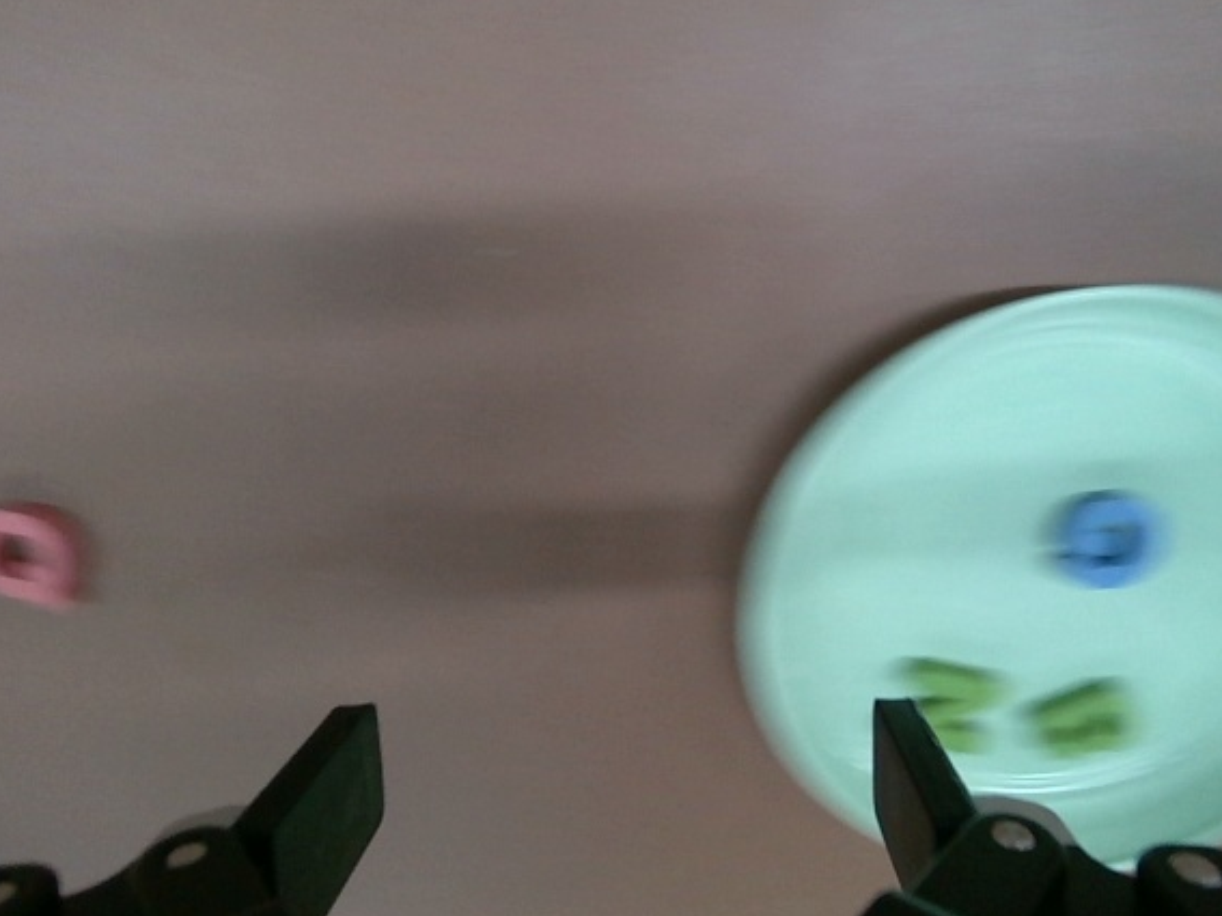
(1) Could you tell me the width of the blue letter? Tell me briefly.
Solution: Approximately 1.3 inches.
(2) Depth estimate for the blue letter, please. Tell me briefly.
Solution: Roughly 10.4 inches from the viewpoint.
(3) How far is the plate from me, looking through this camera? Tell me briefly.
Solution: Somewhere near 10.5 inches.
